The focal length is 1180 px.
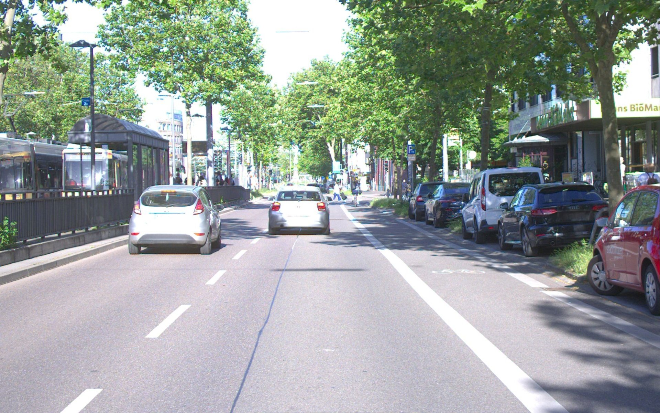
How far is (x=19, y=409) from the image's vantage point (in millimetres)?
7772

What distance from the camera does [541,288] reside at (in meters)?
16.6

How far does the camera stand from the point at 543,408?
790cm

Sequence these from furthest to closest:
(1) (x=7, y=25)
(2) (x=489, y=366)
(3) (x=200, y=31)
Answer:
(3) (x=200, y=31) → (1) (x=7, y=25) → (2) (x=489, y=366)

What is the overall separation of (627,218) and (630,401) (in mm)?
7106

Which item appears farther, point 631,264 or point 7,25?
point 7,25

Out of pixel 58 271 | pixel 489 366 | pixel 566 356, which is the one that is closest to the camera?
pixel 489 366

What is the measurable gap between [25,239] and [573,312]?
10458 millimetres

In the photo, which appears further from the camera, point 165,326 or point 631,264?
point 631,264

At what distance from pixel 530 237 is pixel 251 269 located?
6.60m

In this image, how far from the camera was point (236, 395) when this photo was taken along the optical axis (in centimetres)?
827

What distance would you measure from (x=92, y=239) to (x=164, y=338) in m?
14.8

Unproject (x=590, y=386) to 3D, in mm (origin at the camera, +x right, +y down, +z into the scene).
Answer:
(1944, 1352, 8725)

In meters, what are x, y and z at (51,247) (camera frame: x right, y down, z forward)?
(-5.09, 0.83, 21.68)

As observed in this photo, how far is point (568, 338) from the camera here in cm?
1134

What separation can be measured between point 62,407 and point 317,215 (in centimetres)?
2538

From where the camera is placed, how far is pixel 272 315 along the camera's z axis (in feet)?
42.9

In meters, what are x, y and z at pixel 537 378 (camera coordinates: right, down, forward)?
(1.61, 1.34, 9.03)

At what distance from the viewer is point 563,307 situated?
14.0 metres

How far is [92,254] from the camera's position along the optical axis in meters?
22.8

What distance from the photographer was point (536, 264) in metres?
20.7

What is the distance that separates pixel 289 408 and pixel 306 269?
11.8 m

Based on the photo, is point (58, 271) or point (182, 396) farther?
point (58, 271)
